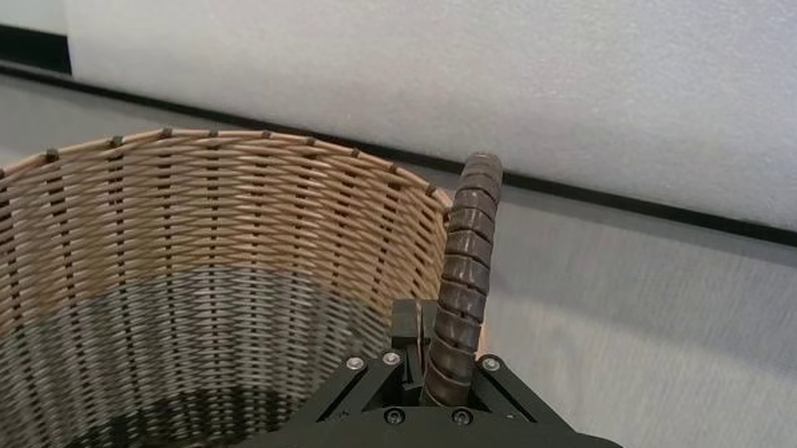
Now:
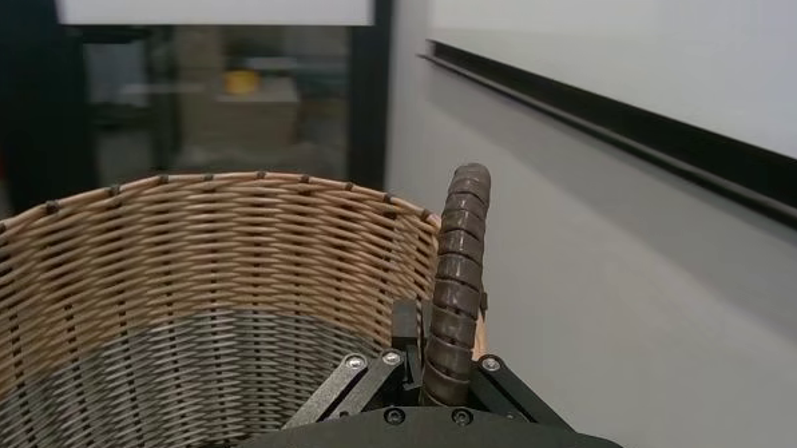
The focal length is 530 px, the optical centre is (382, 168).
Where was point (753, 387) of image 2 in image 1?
[741, 338]
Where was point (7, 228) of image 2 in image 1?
moved
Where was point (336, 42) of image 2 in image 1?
hidden
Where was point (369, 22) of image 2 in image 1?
out of view
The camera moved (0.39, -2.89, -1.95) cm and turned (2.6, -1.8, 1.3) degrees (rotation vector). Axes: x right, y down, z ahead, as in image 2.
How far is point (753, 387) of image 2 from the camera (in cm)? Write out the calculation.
Same point in image 1: (741, 338)
Lens distortion: small
With the camera's turn undone = (741, 338) rotated by (-2.6, 1.8, -1.3) degrees = (776, 360)
Shift in y = 360 - 387 = -27 px
Pixels from centre = 360 - 168 = 192 px
Depth = (focal length * move down - pixels from centre * move ahead) / shift = (530 * (-2.89) - 192 * (-1.95)) / (-27) = (-1531.7 - (-374.4)) / (-27) = -1157.3 / (-27) = 42.9 cm
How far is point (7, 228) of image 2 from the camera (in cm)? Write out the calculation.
Same point in image 1: it moved, so can't triangulate
Estimated depth ~ 31.8 cm
